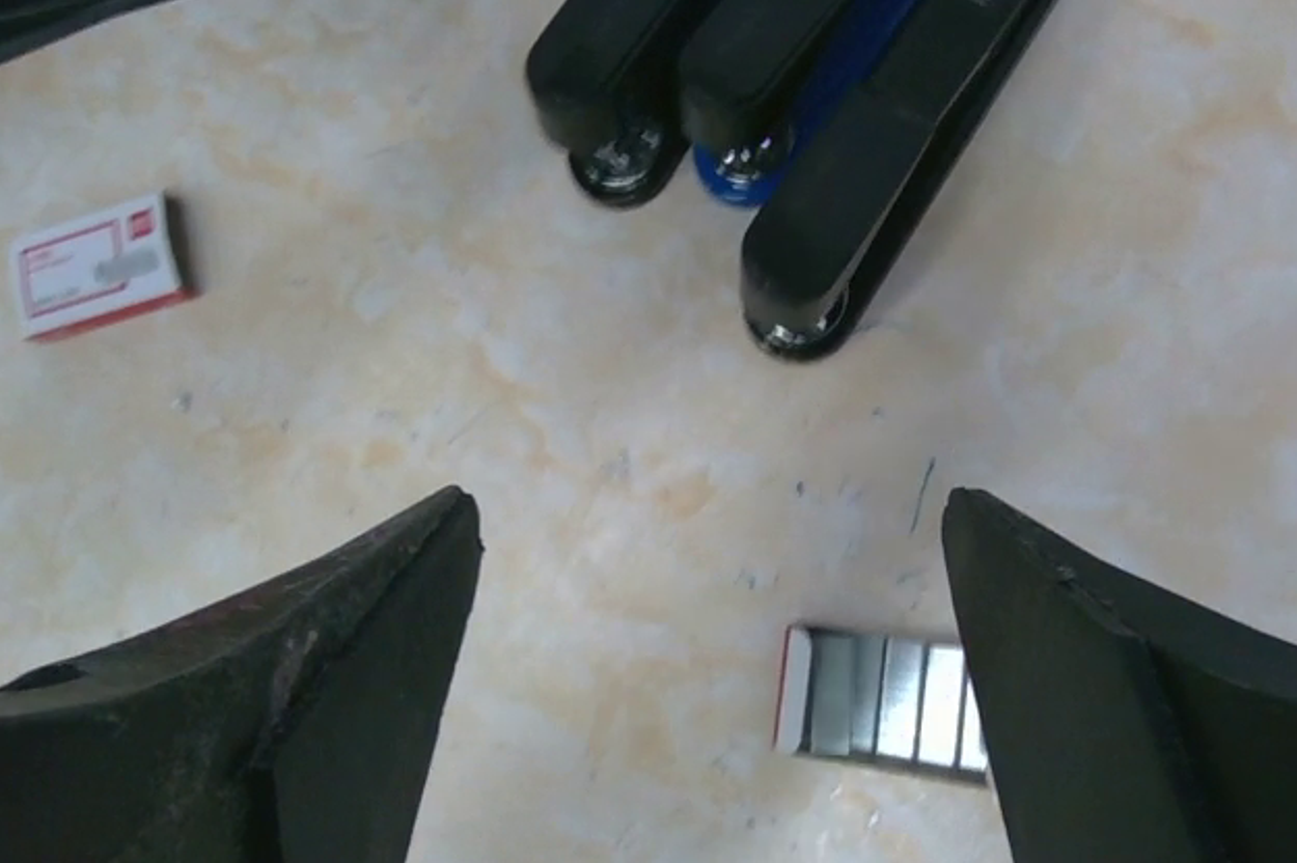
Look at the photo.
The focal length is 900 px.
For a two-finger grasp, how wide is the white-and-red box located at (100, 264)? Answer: 41 mm
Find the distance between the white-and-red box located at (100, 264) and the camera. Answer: 328 mm
